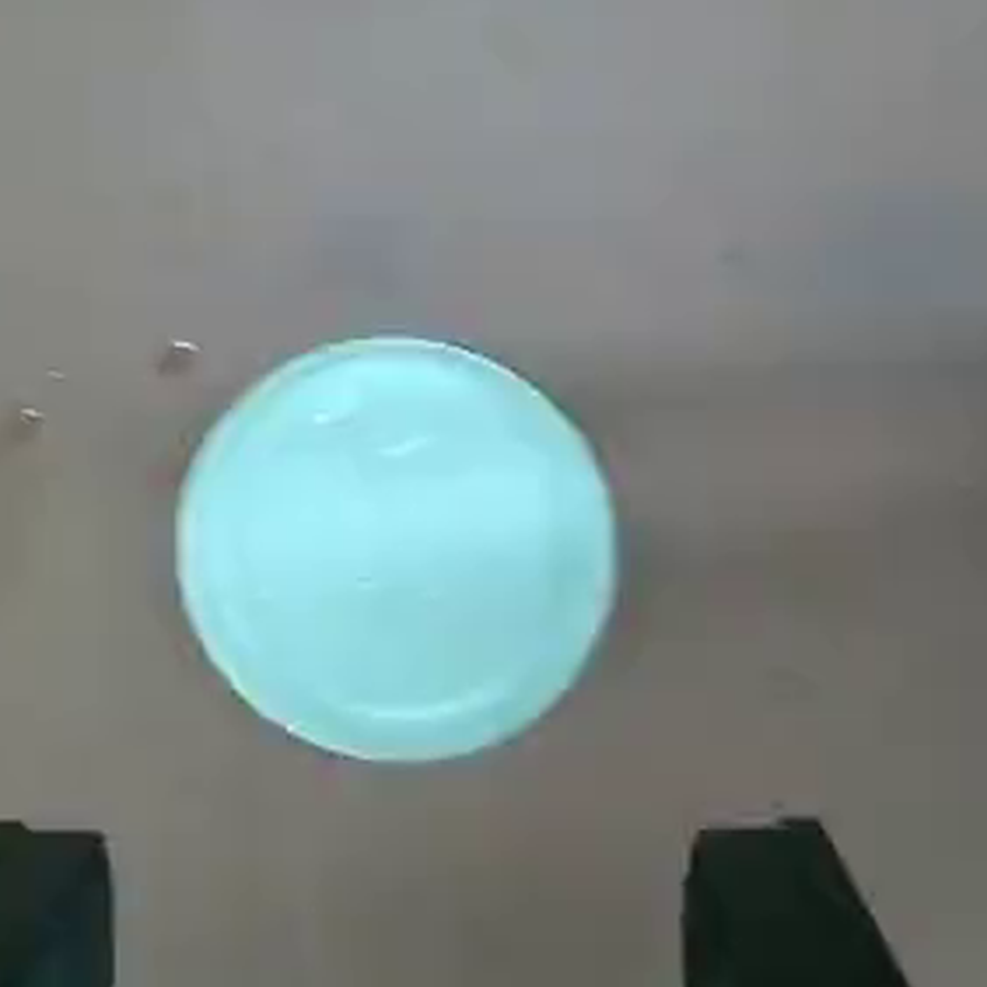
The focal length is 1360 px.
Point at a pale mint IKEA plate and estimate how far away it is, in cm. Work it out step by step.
Pixel: (393, 505)
Edge pixels: (176, 549), (614, 549)
Size in pixels = 614 − 176 = 438 px
Physical size ≈ 18.6 cm
Depth = focal length × physical size ÷ size in pixels = 1360 × 18.6 ÷ 438 = 57.8 cm
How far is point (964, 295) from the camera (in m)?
0.570
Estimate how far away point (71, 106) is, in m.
0.565
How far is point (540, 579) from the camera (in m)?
0.586
